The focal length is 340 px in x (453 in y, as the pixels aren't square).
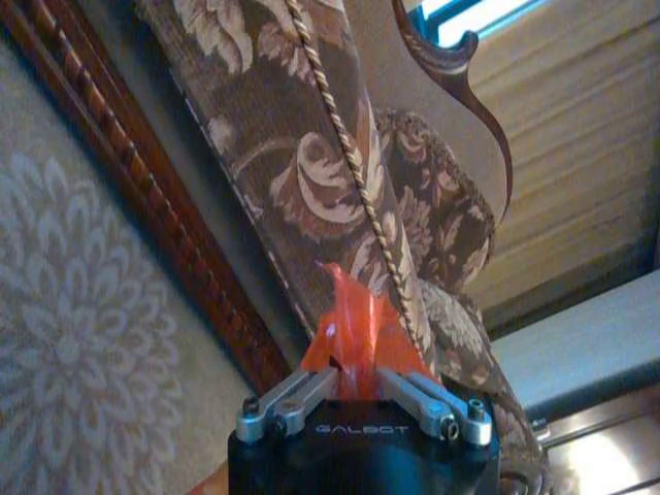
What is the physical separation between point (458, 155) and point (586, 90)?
125.4 cm

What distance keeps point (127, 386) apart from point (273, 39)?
46.0cm

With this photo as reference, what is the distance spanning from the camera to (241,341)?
688 mm

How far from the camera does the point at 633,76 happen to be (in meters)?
2.091

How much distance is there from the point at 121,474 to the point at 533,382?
2.470 meters

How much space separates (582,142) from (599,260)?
3.170 ft

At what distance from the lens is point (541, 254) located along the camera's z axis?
2.694 metres

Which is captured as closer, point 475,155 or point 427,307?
point 427,307

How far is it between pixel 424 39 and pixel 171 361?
128.1 centimetres

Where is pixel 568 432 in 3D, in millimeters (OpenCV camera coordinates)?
(1429, 839, 2017)

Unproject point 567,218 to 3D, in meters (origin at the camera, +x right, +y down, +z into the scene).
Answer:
(1.793, -0.176, 2.551)

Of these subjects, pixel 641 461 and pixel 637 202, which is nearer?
pixel 641 461

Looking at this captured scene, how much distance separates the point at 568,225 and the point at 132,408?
2.991 meters

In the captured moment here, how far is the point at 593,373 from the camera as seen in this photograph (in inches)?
82.66

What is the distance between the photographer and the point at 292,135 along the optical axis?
0.438 m

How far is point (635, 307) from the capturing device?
2.218 meters

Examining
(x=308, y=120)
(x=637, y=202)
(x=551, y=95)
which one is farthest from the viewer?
(x=637, y=202)

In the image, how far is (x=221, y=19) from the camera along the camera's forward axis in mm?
367

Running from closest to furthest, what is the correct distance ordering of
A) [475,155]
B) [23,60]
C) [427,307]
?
[23,60]
[427,307]
[475,155]

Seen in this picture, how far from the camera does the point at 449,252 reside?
141.3 centimetres

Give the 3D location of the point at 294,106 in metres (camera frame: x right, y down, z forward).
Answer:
(-0.050, -0.135, 0.425)

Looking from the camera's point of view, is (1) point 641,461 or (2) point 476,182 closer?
(2) point 476,182

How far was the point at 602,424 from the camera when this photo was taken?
6.593 feet
